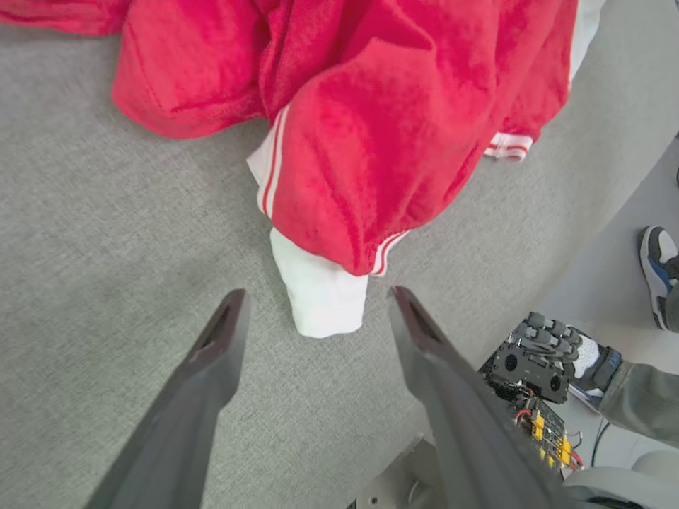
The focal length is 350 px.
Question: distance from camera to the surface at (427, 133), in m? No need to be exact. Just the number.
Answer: 0.12

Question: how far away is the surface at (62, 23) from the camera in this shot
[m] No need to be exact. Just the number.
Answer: 0.13

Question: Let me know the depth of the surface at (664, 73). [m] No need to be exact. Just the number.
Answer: 0.35

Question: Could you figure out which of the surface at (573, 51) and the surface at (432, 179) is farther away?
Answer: surface at (573, 51)

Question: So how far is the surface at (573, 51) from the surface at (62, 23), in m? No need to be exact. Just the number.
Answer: 0.34

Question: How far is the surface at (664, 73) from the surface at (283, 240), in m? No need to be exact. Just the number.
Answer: 0.45

